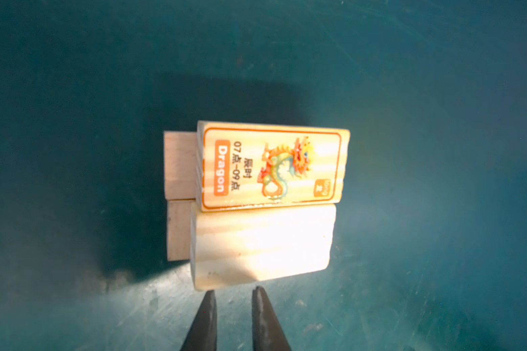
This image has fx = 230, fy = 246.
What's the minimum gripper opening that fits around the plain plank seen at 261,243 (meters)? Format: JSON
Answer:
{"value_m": 0.027}
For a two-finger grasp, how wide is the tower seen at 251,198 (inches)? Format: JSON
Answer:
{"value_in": 2.7}
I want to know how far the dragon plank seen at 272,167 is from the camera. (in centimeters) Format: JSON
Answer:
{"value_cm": 8.3}
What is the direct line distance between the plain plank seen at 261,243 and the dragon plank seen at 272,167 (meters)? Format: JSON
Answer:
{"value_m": 0.028}
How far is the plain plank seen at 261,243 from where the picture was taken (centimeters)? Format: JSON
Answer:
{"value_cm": 8.8}
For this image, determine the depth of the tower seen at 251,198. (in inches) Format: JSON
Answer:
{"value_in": 3.3}
